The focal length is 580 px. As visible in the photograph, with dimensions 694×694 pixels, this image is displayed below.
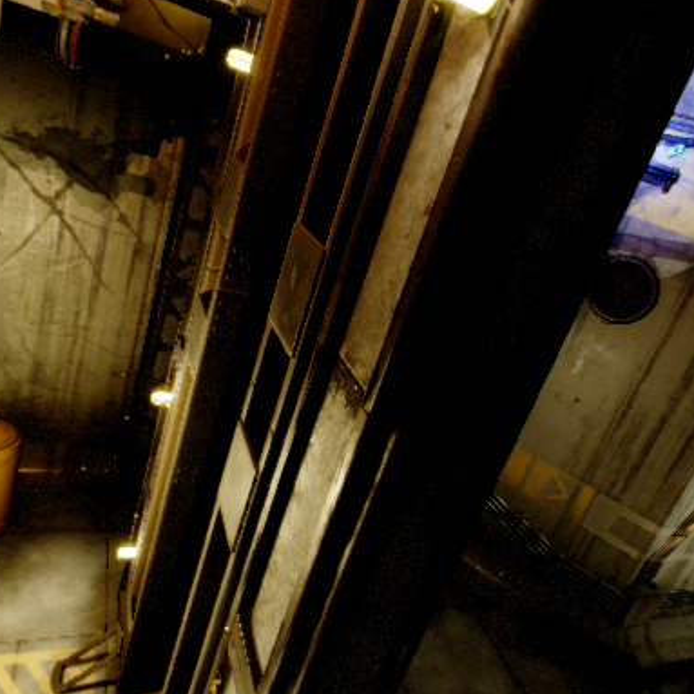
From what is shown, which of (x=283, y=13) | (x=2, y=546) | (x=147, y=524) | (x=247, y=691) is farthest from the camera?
(x=2, y=546)

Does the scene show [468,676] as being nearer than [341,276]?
No

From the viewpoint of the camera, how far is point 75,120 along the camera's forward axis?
6172mm

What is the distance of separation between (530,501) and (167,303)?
540 centimetres

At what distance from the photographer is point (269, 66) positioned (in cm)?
353

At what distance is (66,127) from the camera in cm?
618

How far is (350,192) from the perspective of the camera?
214 centimetres

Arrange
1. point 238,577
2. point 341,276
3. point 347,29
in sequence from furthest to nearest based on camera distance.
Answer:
point 347,29 > point 238,577 > point 341,276

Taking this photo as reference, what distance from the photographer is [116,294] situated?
7.08 m

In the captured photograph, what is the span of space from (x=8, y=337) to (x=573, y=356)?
22.4 ft

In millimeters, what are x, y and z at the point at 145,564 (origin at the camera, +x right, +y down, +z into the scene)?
(-1798, 1967, 5341)

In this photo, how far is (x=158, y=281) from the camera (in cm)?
710

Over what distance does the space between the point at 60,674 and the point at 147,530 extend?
1584mm

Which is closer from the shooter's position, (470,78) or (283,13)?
(470,78)

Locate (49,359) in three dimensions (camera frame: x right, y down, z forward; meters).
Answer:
(-3.53, 0.16, 7.17)

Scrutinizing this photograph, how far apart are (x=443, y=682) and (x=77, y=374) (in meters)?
5.67

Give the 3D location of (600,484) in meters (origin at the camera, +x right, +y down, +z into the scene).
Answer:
(3.31, 1.79, 7.33)

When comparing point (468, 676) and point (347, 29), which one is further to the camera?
point (468, 676)

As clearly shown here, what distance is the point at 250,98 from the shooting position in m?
3.92

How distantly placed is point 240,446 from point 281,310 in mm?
742

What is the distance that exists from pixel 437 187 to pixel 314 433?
3.53ft

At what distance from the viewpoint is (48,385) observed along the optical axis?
7.30m

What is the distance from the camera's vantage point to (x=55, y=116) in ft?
20.0
